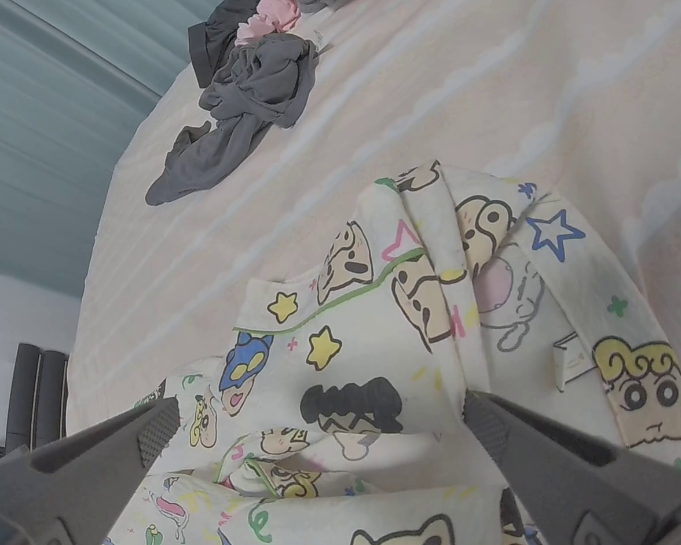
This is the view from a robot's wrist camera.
Tell me the distance from the camera to pixel 216,152. (in centimetres) Answer in JSON. -> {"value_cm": 31.3}
between pixel 59,132 and pixel 570,398 which is further from camera
Answer in JSON. -> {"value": "pixel 59,132"}
Say which is nearer to the lens: pixel 380,435 or pixel 217,355. Answer in JSON. -> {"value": "pixel 380,435"}
Please tell me the depth of pixel 132,33 as seen from the camera. (in centimetres) Answer in JSON. -> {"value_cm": 87.0}
From the camera, how far is pixel 122,377 (centimetres)? Answer in JSON. -> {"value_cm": 34.0}
Give me the direct distance from pixel 380,435 to pixel 570,398. (in centimetres) Answer in JSON. -> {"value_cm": 8.6}
